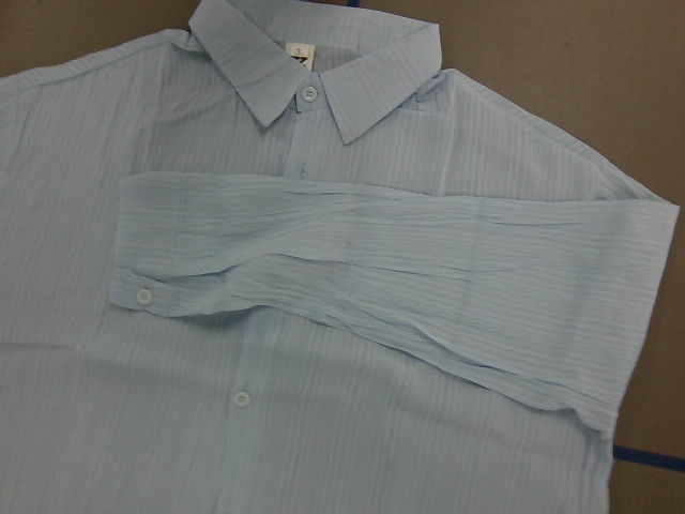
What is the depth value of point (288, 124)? ~41.7 cm
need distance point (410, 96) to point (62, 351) ~34.9 cm
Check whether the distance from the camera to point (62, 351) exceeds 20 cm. yep
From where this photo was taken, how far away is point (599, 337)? ~37.7 cm
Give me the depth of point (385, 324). ~38.7 cm
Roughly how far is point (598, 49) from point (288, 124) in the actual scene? ~27.1 cm
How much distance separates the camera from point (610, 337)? ~37.5 cm
